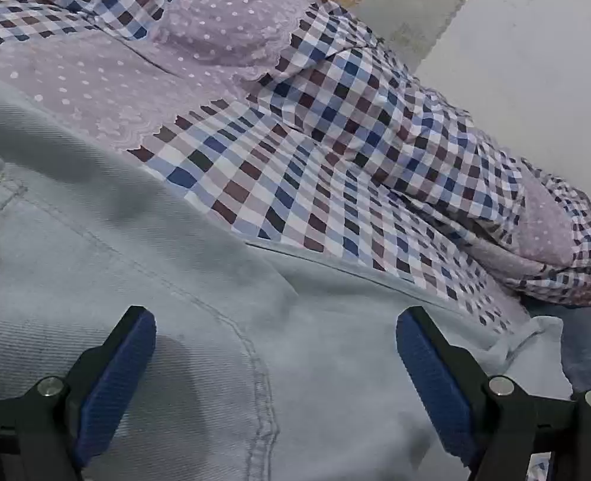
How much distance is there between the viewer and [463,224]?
2.307 ft

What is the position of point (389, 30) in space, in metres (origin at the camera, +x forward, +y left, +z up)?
(0.951, -0.297, 0.629)

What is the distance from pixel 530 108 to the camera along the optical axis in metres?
1.021

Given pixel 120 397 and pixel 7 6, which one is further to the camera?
pixel 7 6

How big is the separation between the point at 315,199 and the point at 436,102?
0.443 m

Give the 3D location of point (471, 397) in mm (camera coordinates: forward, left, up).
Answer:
(71, -40, -36)

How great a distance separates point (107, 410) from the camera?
2.85 inches

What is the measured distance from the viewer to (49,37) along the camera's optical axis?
0.346 meters

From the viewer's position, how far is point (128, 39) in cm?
48.4

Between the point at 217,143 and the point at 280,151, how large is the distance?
0.421 ft

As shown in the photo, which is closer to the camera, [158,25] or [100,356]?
[100,356]

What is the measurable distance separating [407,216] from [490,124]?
710 millimetres

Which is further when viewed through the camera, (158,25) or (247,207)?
(158,25)

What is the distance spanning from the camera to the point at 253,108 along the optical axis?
550 mm

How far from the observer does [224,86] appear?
21.27 inches

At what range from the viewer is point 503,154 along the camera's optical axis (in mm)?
782

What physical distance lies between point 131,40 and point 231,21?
0.569 ft

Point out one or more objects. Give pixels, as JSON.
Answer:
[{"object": "pale jeans", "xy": [55, 278]}]
